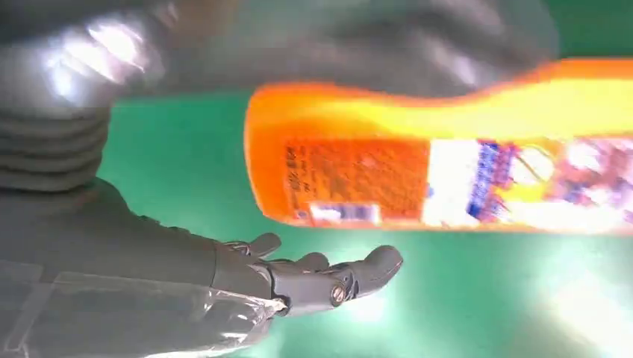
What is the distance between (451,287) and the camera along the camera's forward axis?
312 mm

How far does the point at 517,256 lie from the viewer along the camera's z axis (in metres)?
0.26

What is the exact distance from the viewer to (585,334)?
339 millimetres

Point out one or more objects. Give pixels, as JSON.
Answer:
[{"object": "bottle", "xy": [448, 165]}]

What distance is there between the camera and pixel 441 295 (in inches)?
12.92

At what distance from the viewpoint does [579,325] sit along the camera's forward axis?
0.33 metres
